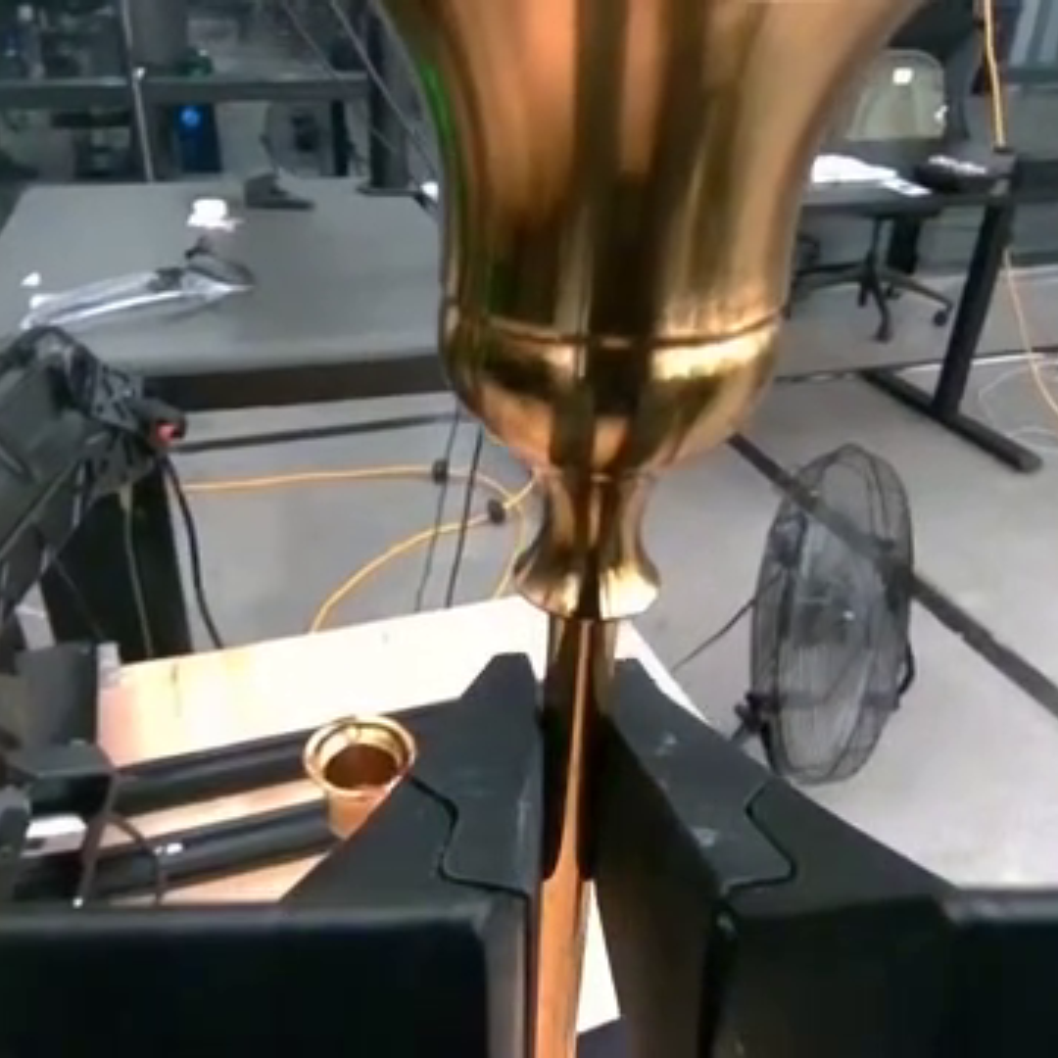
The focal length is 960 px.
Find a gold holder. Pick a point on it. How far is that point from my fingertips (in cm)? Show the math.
Where the fingertips would meet: pixel (571, 692), depth: about 10.9 cm
Gold holder: pixel (360, 750), depth: about 29.8 cm
Forward = object depth - fingertip depth = 29.8 - 10.9 = 18.9 cm
Right of the fingertips: about -4.8 cm
Down from the fingertips: about 5.1 cm
Distance = sqrt(forward^2 + right^2 + down^2) = sqrt(18.9^2 + (-4.8)^2 + 5.1^2) = 20.2 cm
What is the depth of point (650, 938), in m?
0.07
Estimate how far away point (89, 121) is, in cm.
347.6
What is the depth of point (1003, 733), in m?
1.83
